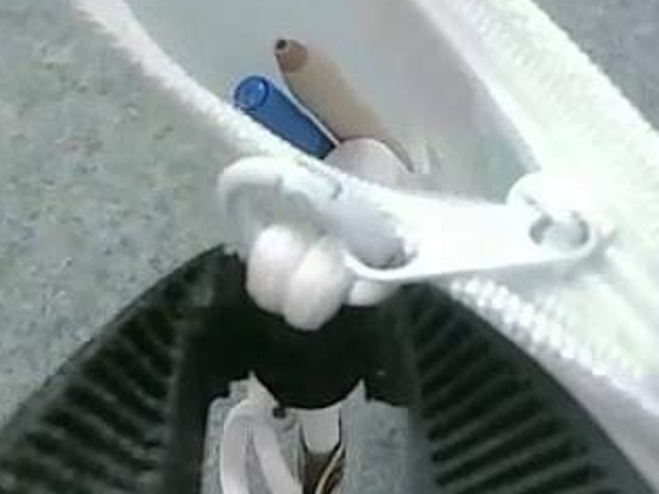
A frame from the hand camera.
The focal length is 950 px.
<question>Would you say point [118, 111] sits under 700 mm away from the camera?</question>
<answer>yep</answer>
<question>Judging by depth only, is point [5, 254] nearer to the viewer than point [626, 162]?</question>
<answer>nope</answer>
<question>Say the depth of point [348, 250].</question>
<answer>approximately 133 mm</answer>
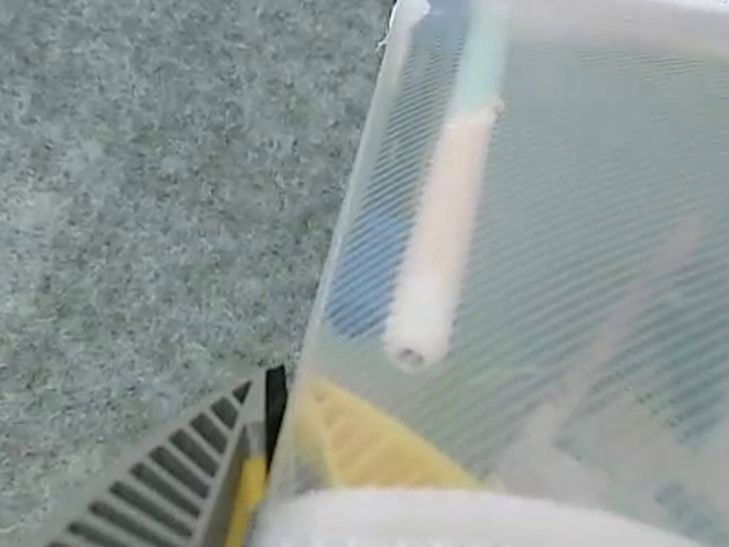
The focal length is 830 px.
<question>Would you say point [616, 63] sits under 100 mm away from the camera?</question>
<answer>nope</answer>
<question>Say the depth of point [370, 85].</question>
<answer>approximately 236 mm</answer>
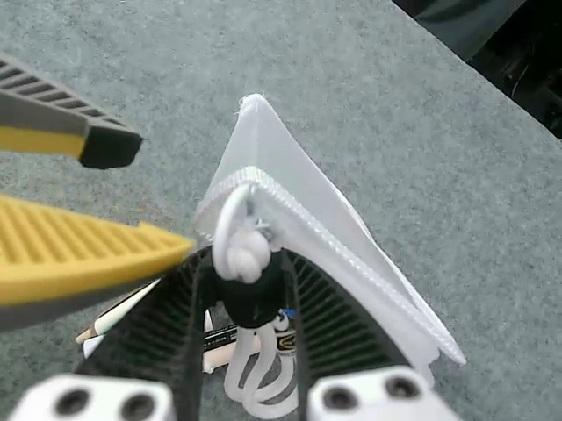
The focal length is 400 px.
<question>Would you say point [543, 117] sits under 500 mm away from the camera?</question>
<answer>nope</answer>
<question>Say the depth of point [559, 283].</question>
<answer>approximately 349 mm</answer>
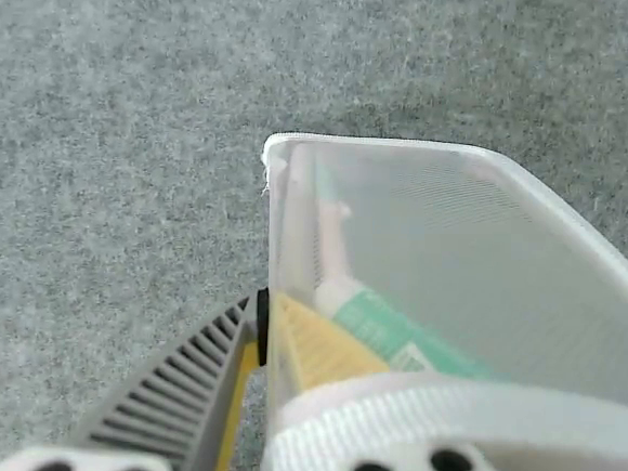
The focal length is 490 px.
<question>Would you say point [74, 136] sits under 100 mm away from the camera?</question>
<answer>nope</answer>
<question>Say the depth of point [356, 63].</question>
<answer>approximately 201 mm</answer>
